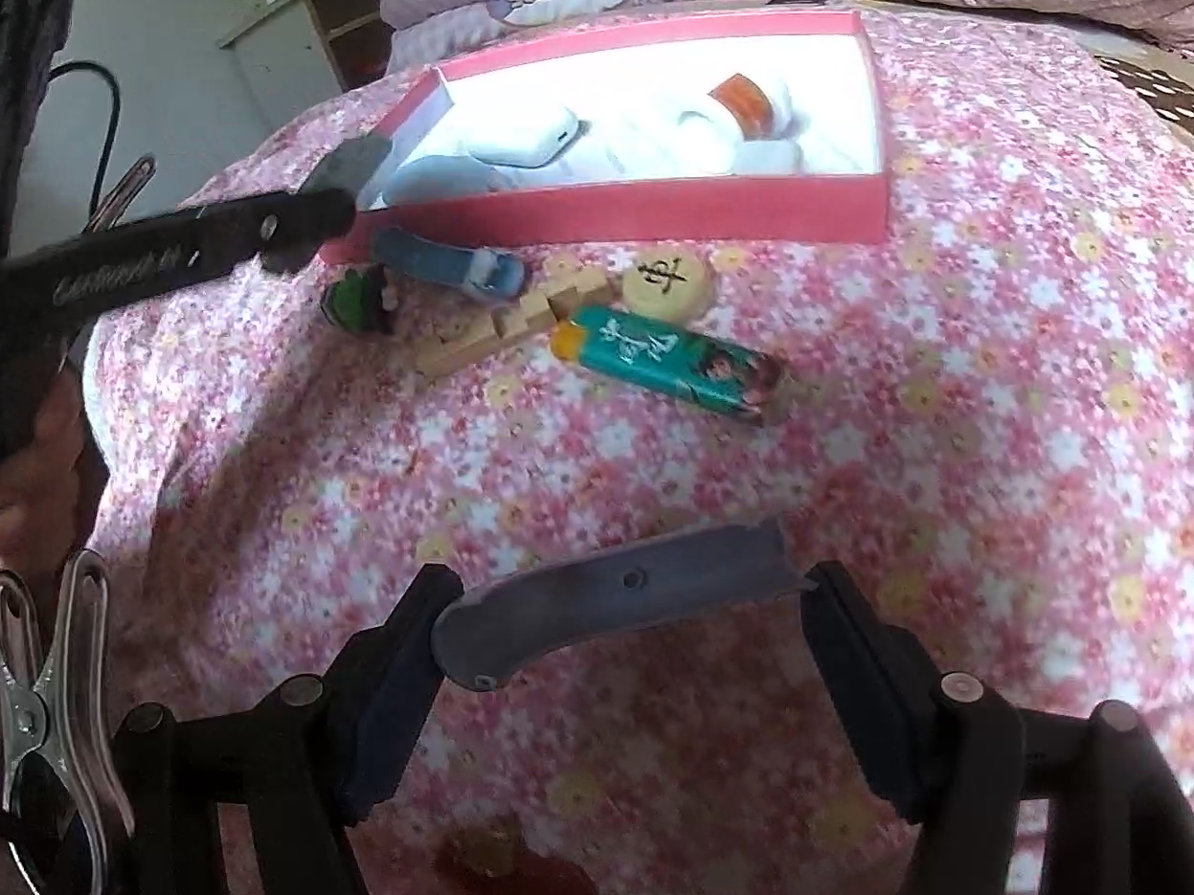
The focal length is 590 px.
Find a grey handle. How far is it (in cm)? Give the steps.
Pixel: (616, 597)
Edges: (598, 552), (624, 632)
Apparent span = √((624 - 598)² + (632 - 552)²) = 84 px
Real span ≈ 1.6 cm
Depth = focal length × real span / apparent span = 590 × 1.6 / 84 = 11.2 cm
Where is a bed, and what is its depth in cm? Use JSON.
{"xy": [970, 310], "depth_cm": 17.4}
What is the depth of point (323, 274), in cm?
28.7
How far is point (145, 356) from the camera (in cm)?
30.0
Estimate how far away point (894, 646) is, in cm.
8.1
